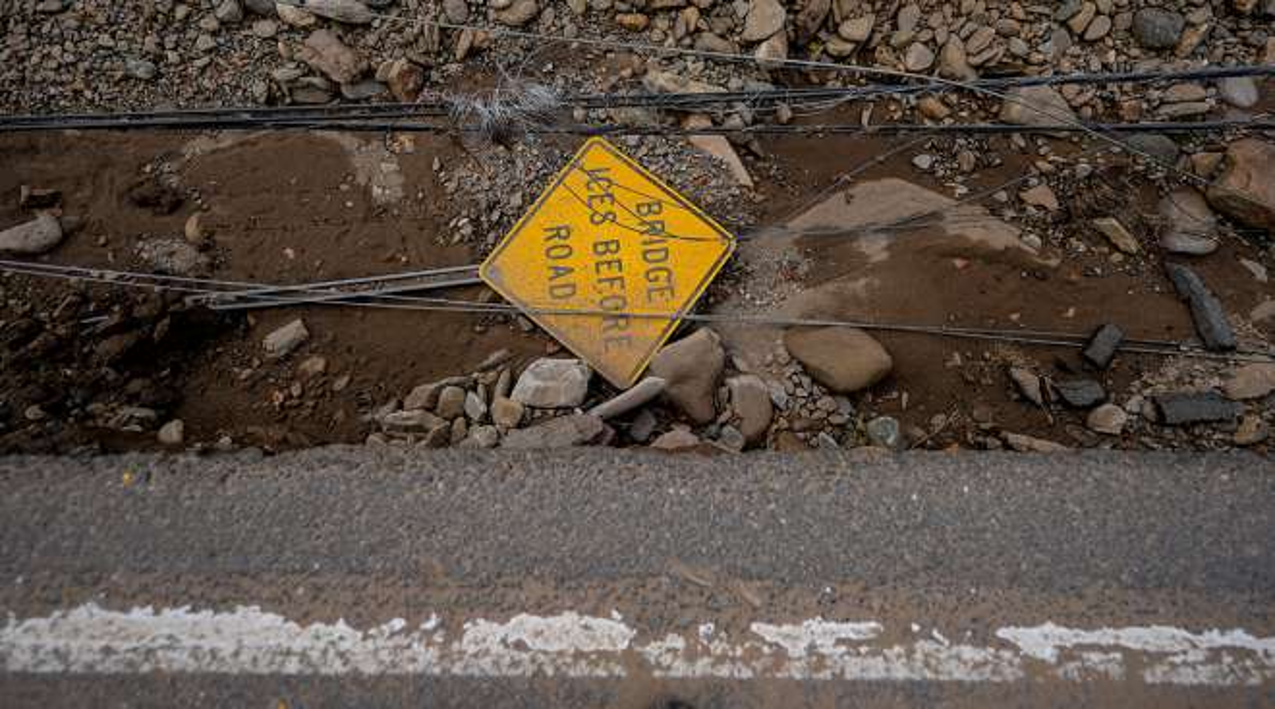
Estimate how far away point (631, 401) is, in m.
2.555
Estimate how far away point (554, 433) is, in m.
2.395
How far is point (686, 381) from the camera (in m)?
2.637
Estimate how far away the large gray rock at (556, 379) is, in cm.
258.4
